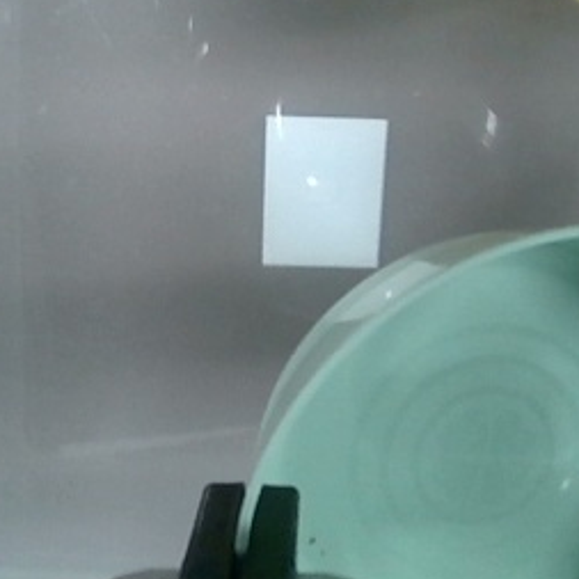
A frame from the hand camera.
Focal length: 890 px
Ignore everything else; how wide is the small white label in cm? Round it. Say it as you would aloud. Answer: four centimetres
